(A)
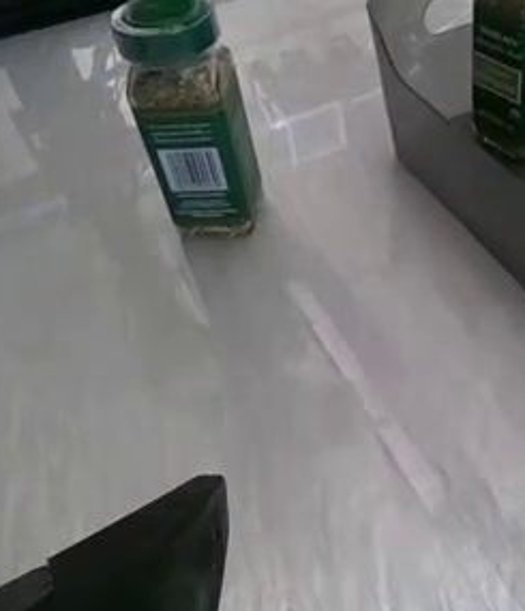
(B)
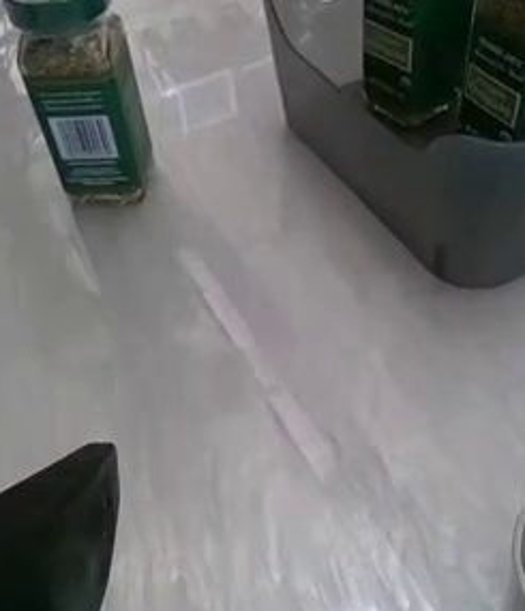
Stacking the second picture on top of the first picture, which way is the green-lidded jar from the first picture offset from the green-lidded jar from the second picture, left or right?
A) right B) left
A
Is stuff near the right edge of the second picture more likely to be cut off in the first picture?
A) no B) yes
B
